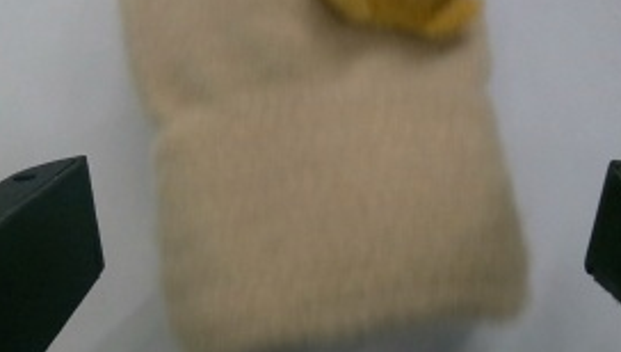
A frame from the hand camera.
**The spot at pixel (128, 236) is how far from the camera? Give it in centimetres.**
approx. 13.7cm

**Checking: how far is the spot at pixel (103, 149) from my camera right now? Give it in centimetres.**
approx. 14.6cm

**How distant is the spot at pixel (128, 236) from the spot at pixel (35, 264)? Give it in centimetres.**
approx. 7.0cm

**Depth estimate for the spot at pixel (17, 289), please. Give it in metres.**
approx. 0.064m

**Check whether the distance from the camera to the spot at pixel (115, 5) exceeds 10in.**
nope

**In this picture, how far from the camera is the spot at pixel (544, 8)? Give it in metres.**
approx. 0.172m

